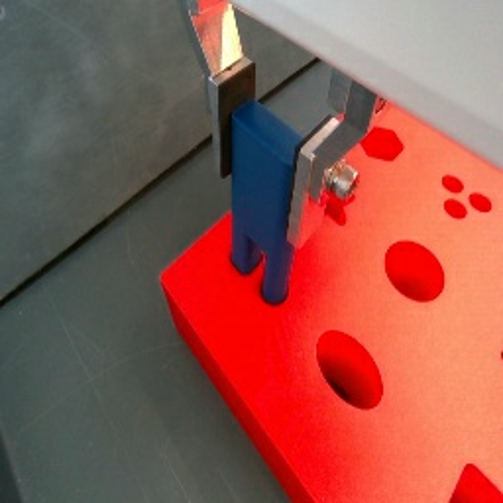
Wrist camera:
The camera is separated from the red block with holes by 16.2 centimeters.
